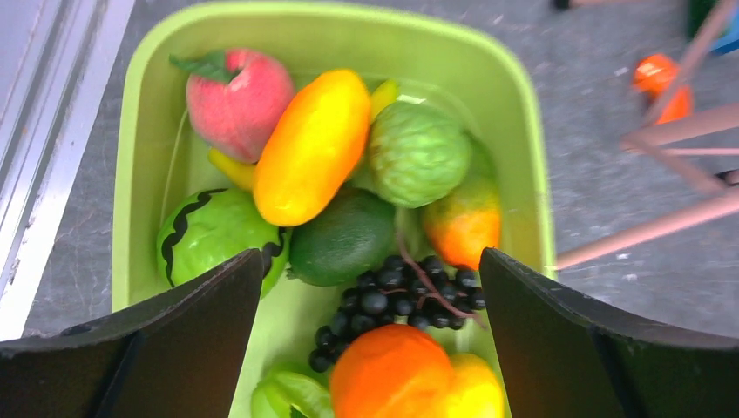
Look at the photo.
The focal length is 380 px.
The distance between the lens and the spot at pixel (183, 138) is 274 mm.
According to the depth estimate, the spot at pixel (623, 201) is 400 mm from the camera.
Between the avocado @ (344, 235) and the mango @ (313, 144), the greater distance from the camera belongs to the avocado.
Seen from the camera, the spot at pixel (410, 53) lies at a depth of 292 mm.
